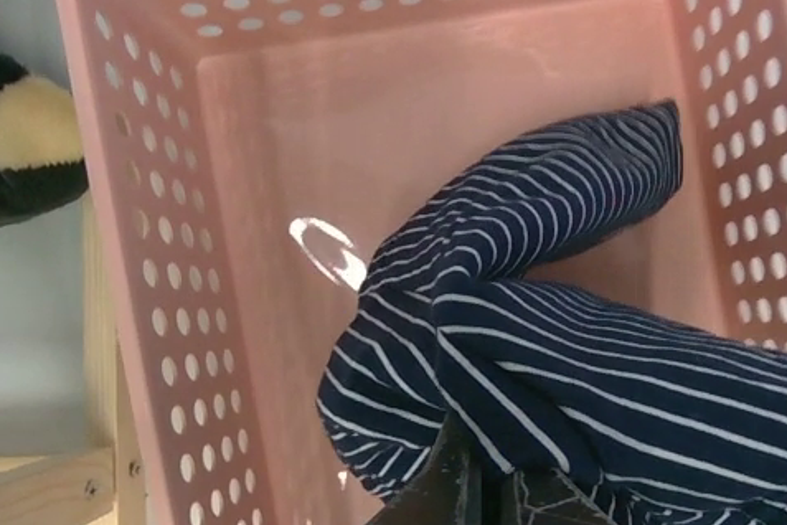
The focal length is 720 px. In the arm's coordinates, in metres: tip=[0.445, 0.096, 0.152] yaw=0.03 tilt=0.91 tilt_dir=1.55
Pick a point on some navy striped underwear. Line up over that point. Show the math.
Navy striped underwear: at (721, 439)
Where the gripper would land: (474, 390)
Error right in the image ~ 0.044 m
Error up in the image ~ -0.002 m
Image right, in the arm's axes = (cos(yaw), sin(yaw)) = (cos(0.03), sin(0.03)) = (1.000, 0.030)
Image up, in the arm's axes = (-sin(yaw), cos(yaw)) = (-0.030, 1.000)
Move = error right * image right + error up * image up = 0.044 * (1.000, 0.030) + (-0.002) * (-0.030, 1.000) = (0.044, -0.001) m
Goal = tip + move = (0.445, 0.096) + (0.044, -0.001) = (0.489, 0.095) m
Length of the move = sqrt(0.044**2 + (-0.001)**2) = 0.044 m
Lined up to begin with (within 0.02 m)? 0.044 >= 0.02, so no
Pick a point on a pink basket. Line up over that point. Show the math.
Pink basket: at (297, 85)
Where the gripper would land: (474, 390)
Error right in the image ~ -0.069 m
Error up in the image ~ 0.119 m
Image right, in the arm's axes = (cos(yaw), sin(yaw)) = (cos(0.03), sin(0.03)) = (1.000, 0.030)
Image up, in the arm's axes = (-sin(yaw), cos(yaw)) = (-0.030, 1.000)
Move = error right * image right + error up * image up = -0.069 * (1.000, 0.030) + 0.119 * (-0.030, 1.000) = (-0.073, 0.117) m
Goal = tip + move = (0.445, 0.096) + (-0.073, 0.117) = (0.372, 0.213) m
Length of the move = sqrt((-0.073)**2 + 0.117**2) = 0.138 m
Lined up to begin with (within 0.02 m)? 0.138 >= 0.02, so no
